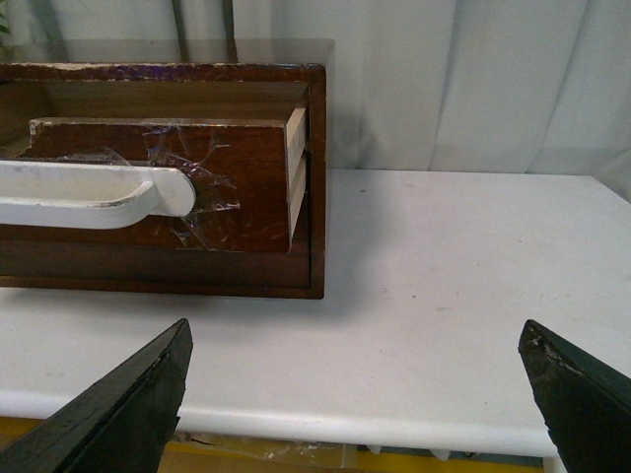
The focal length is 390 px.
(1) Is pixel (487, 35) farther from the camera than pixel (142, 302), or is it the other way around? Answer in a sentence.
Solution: My answer is pixel (487, 35).
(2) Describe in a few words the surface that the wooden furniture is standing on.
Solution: A smooth white tabletop
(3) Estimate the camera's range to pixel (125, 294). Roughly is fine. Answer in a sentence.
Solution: Its depth is about 390 mm.
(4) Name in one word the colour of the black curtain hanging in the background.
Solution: White
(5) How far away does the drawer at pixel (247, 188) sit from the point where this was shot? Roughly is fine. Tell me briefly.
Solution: 216 mm from the camera.
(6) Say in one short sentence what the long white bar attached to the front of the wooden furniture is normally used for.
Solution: It is a handle used for pulling the drawer open and pushing it closed.
